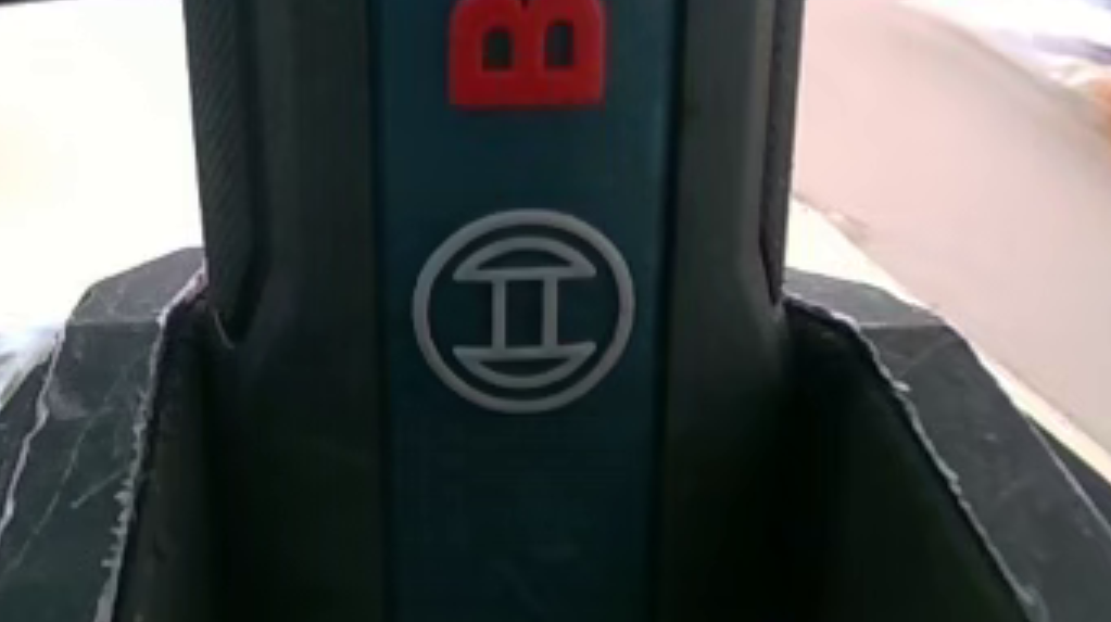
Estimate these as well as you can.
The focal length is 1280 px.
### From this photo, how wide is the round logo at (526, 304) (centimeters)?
1.2 cm or so.

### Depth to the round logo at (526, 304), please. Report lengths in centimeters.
Estimated at 6.7 cm.

